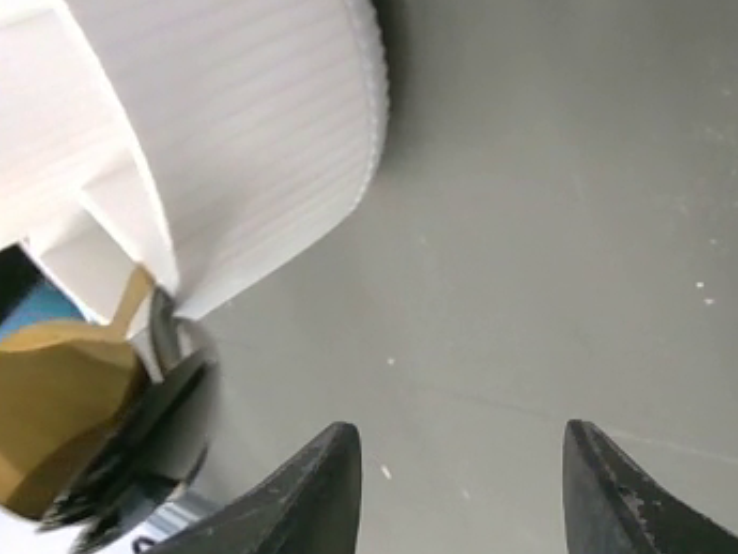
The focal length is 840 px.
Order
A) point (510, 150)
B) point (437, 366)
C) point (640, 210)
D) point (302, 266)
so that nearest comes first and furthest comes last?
point (640, 210) < point (510, 150) < point (437, 366) < point (302, 266)

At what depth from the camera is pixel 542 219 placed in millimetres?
248

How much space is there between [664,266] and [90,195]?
0.509 ft

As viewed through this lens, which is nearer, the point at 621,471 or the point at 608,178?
the point at 621,471

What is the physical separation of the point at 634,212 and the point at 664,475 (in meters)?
0.098

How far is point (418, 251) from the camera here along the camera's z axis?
30.5 centimetres

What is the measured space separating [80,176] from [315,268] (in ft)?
0.486

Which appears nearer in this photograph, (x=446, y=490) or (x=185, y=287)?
(x=185, y=287)

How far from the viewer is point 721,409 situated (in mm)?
231

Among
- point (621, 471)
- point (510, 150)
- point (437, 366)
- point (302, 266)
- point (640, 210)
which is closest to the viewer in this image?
point (621, 471)

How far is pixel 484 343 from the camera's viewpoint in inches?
11.92

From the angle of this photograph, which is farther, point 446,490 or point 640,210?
point 446,490

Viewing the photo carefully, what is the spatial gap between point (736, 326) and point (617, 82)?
0.072m

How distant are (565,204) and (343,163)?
0.211 ft

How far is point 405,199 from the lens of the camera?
0.968ft

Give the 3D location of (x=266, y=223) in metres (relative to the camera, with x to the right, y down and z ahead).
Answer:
(-0.027, -0.014, 0.231)

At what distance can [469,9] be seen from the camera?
0.229 m

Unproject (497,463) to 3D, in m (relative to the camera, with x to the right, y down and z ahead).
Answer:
(0.053, 0.077, 0.341)

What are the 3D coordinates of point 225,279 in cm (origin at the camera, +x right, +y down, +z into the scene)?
(-3.8, 0.1, 23.5)

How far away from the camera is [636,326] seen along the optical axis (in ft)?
0.789

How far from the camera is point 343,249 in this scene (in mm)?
342

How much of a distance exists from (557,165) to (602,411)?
9.0 cm

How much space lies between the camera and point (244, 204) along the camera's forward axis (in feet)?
0.718
